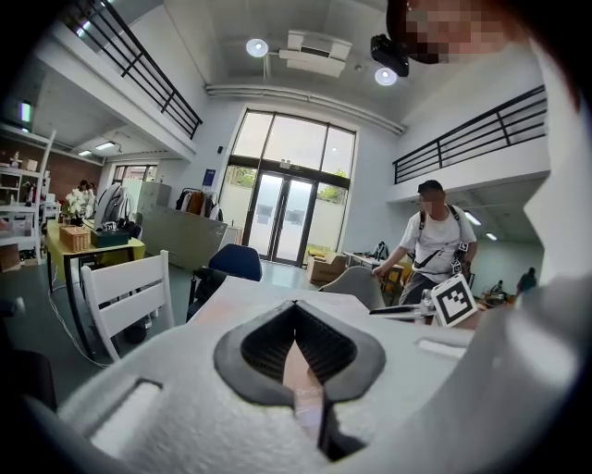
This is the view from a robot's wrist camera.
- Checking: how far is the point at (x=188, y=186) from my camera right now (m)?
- 3.147 m
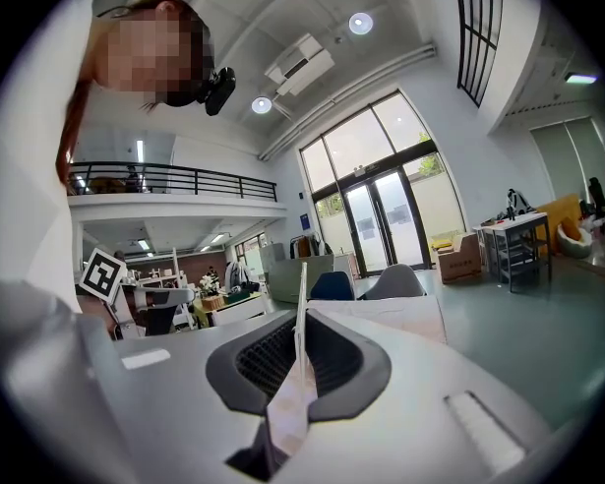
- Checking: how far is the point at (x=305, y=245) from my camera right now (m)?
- 4.009 m
